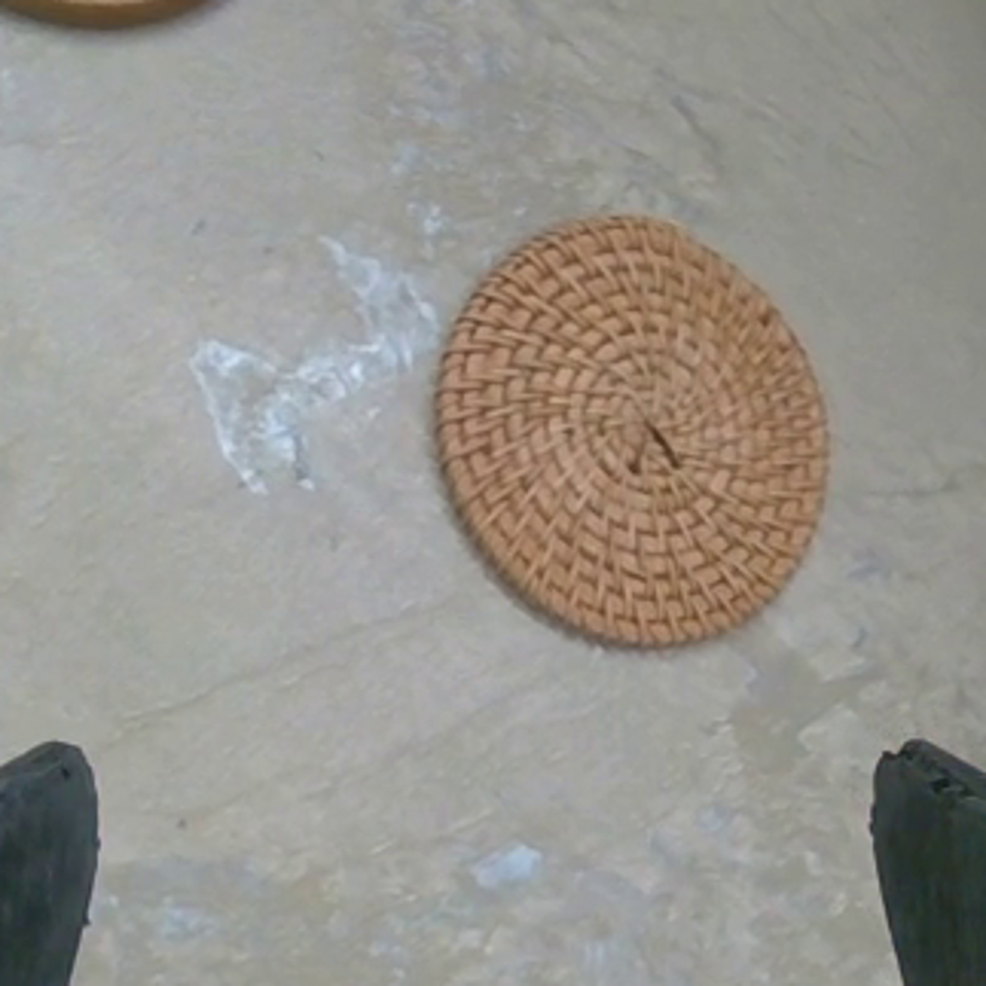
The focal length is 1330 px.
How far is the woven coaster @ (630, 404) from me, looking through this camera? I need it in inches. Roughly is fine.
12 in

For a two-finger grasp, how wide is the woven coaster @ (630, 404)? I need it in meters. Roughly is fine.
0.10 m

